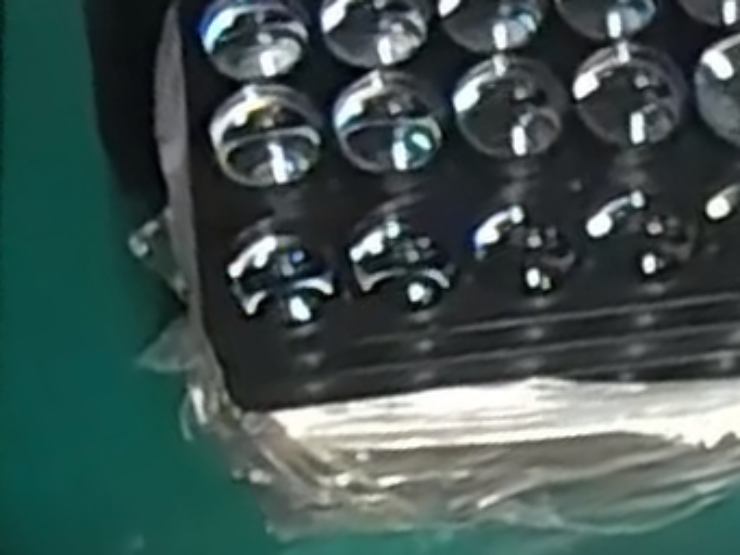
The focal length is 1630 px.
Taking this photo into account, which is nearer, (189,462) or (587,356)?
(587,356)

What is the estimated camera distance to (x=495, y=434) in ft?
1.180

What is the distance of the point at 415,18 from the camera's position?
32.3 centimetres

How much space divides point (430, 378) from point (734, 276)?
0.068 meters

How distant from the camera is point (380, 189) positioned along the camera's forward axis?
0.317 meters

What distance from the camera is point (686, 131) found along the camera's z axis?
0.315 meters

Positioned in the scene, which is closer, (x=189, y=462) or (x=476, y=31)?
(x=476, y=31)

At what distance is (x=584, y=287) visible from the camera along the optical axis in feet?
1.039

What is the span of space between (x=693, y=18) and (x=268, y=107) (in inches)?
3.41

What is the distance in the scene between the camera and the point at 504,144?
12.34 inches

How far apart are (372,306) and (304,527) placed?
0.134m

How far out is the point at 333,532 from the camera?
435mm

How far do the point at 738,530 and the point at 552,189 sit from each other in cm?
16.5

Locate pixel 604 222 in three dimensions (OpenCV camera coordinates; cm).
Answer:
(4.7, -1.1, 32.8)

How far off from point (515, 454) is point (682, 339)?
0.047 meters

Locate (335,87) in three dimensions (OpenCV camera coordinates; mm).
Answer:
(-7, -37, 317)

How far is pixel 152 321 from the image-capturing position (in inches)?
17.97

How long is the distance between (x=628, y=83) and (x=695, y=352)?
6.5cm

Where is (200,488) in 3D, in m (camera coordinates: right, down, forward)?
(-0.045, 0.056, 0.439)

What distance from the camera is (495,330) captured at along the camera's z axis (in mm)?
323
